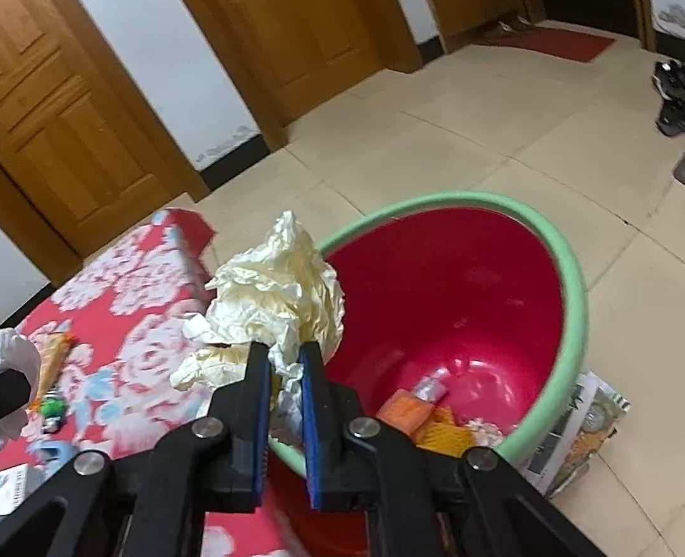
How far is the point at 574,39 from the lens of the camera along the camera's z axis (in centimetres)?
155.9

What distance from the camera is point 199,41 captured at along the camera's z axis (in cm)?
135.2

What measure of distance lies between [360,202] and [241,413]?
4.038 feet

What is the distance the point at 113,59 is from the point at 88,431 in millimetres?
1599

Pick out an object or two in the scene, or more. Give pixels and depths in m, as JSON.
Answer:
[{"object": "red bin", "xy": [577, 283], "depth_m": 0.202}]

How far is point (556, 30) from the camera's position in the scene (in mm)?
1697

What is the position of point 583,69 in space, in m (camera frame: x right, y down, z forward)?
(1.150, -0.904, 1.335)

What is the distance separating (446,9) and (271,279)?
2259 mm

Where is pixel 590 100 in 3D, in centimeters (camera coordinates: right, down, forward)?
(101.3, -66.3, 118.2)

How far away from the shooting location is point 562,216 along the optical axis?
91.1 centimetres

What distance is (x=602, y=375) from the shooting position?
625 mm

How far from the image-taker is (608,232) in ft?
2.692

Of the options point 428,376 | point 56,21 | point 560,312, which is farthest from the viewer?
point 56,21

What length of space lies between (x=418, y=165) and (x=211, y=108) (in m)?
0.958

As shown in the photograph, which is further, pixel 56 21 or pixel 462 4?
pixel 462 4

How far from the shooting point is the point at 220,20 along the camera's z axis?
140.1 cm

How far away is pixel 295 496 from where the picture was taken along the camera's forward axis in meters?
0.236

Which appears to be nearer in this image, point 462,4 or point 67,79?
point 67,79
